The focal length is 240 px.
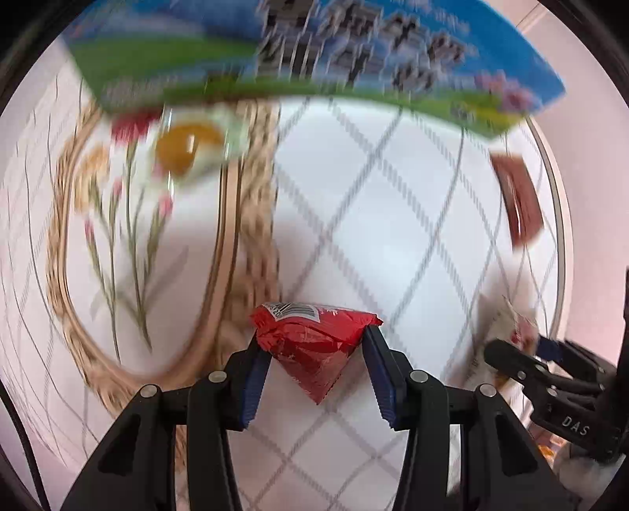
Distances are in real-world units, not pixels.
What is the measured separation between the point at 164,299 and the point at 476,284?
8.95 inches

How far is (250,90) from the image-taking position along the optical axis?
0.132 m

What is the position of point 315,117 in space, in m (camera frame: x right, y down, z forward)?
(0.000, -0.106, 0.148)

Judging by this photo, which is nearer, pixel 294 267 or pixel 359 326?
pixel 359 326

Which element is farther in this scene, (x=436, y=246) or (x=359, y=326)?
(x=436, y=246)

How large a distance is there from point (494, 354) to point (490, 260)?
82 millimetres

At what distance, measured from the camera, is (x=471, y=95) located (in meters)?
0.127

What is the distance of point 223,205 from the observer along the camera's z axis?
0.141m

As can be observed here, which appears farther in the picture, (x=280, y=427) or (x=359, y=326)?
(x=280, y=427)

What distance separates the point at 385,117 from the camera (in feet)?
0.508

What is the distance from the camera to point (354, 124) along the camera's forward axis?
0.151m

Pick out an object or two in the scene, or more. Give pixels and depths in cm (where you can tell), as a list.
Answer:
- clear-wrapped orange sweet [188, 145]
- red triangular snack packet [314, 346]: 9.6 cm
- white diamond-patterned tablecloth [393, 243]: 14.8 cm
- snack box [314, 51]

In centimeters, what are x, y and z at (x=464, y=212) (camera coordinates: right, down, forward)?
(11.6, -4.2, 16.0)

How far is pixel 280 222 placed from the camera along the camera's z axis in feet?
0.470

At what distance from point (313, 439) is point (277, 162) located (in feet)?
0.639

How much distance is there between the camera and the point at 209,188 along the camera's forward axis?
0.140 m

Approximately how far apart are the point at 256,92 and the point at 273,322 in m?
0.155

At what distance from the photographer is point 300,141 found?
146 millimetres
